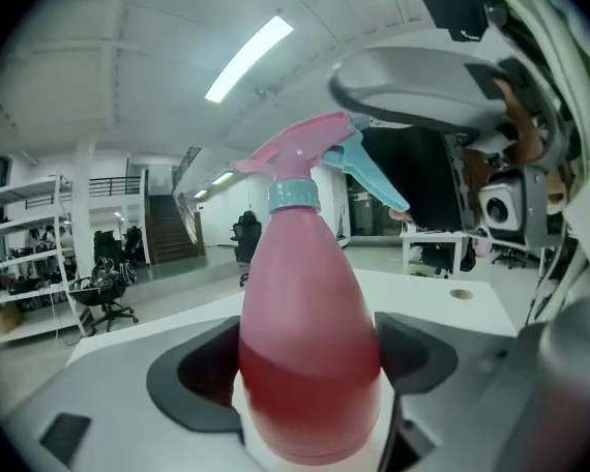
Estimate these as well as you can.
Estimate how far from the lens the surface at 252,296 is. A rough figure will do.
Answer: Around 6cm.
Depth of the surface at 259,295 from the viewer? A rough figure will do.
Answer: Around 6cm.
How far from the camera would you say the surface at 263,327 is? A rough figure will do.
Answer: Around 6cm.
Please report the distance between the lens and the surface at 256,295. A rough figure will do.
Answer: Around 6cm.
